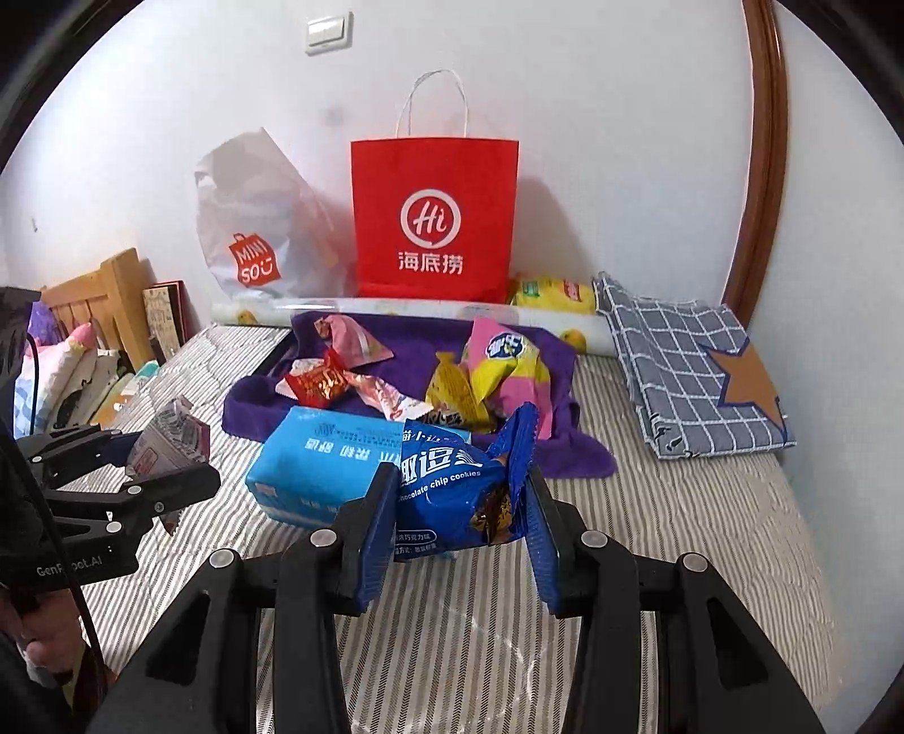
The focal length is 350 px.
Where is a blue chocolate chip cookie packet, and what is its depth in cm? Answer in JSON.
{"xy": [459, 495], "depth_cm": 10.4}
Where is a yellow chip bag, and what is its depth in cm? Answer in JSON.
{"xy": [450, 393], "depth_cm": 29.1}
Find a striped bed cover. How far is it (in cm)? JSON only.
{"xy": [459, 646], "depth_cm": 17.7}
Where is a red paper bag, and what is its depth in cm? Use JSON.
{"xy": [434, 202], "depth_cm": 41.4}
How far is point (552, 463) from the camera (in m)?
0.28
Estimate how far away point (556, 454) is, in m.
0.28
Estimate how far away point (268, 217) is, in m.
0.40
